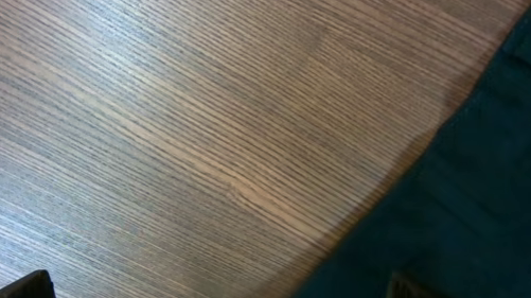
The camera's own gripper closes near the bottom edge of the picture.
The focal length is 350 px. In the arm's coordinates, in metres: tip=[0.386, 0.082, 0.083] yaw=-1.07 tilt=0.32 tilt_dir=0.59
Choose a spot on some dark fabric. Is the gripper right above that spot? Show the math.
Dark fabric: at (461, 228)
Where the gripper would land: (226, 206)
Error right in the image ~ 0.130 m
Error up in the image ~ -0.011 m
Image right, in the arm's axes = (cos(yaw), sin(yaw)) = (cos(-1.07), sin(-1.07)) = (0.480, -0.877)
Image up, in the arm's axes = (-sin(yaw), cos(yaw)) = (0.877, 0.480)
Move = error right * image right + error up * image up = 0.130 * (0.480, -0.877) + (-0.011) * (0.877, 0.480) = (0.053, -0.119) m
New position = tip + move = (0.386, 0.082) + (0.053, -0.119) = (0.439, -0.037) m
Length of the move = sqrt(0.053**2 + (-0.119)**2) = 0.130 m
Lined up (within 0.02 m)? 0.130 >= 0.02, so no
